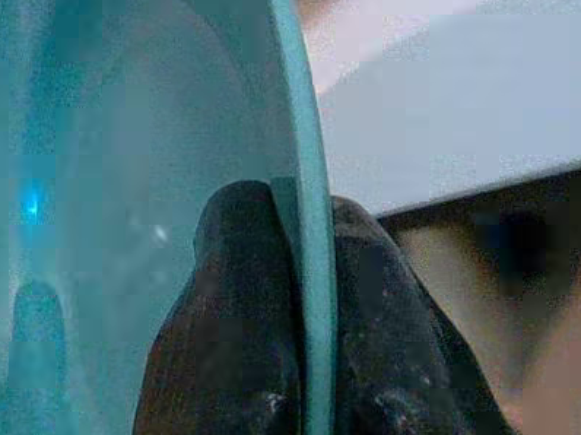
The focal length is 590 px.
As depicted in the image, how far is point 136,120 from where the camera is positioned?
151 mm

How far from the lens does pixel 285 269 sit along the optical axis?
0.233 ft

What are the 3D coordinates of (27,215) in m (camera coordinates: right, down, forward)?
(-0.093, -0.001, 0.201)

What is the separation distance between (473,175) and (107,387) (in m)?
0.15

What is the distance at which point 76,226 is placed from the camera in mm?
187

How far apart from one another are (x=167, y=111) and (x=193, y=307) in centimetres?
8.2

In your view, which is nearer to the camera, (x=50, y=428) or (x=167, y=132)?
(x=167, y=132)

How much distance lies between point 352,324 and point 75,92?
0.14m

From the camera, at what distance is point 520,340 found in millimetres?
921

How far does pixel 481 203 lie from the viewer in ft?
0.73

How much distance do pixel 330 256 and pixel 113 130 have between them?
0.380 ft

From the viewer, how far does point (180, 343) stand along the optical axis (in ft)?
0.20

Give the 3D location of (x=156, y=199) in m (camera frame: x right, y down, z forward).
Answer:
(-0.034, -0.005, 0.147)

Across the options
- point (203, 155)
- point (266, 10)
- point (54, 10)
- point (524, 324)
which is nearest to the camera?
point (266, 10)

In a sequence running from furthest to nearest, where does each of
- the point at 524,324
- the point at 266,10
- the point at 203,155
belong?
the point at 524,324
the point at 203,155
the point at 266,10

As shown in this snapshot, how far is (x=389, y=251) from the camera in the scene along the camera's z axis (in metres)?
0.07

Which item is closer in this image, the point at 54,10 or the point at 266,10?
the point at 266,10

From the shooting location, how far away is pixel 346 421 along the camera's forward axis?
0.06 m

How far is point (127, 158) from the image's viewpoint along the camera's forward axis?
0.16 m

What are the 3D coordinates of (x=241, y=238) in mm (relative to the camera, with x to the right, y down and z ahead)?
(-6, 3, 73)

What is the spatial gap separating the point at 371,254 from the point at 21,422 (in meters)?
0.17

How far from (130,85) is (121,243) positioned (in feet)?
0.15
